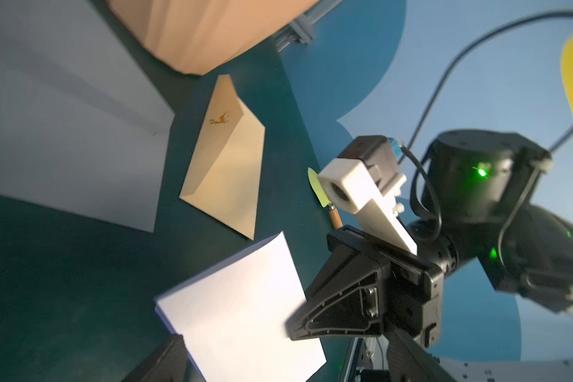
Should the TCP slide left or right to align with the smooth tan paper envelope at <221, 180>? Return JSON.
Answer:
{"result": "left"}
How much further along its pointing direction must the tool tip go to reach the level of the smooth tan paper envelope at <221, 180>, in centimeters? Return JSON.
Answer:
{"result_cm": 21.4}
